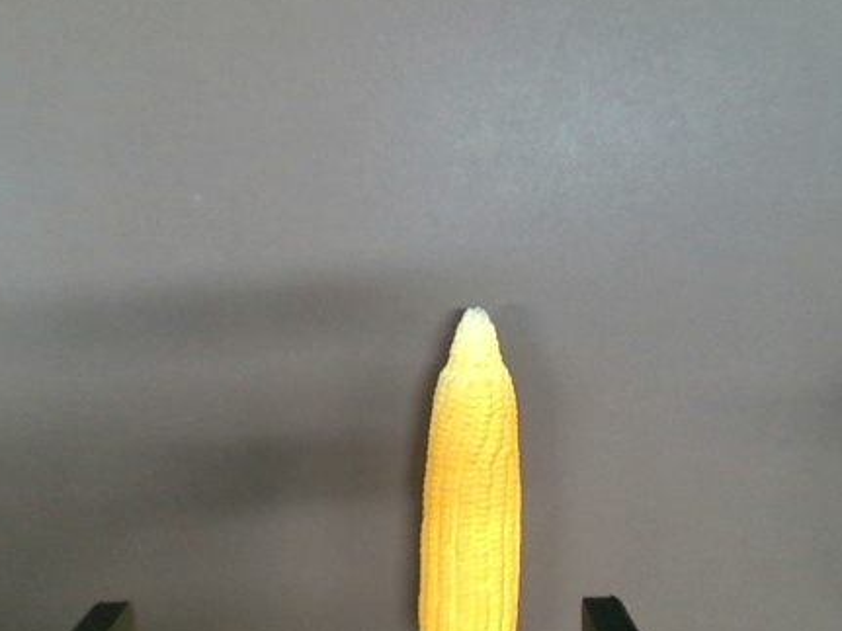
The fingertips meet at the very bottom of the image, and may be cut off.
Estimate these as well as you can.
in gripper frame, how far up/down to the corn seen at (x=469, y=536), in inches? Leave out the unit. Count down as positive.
2.6
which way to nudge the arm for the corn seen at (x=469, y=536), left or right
right
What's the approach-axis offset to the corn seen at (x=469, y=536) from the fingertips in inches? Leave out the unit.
8.1
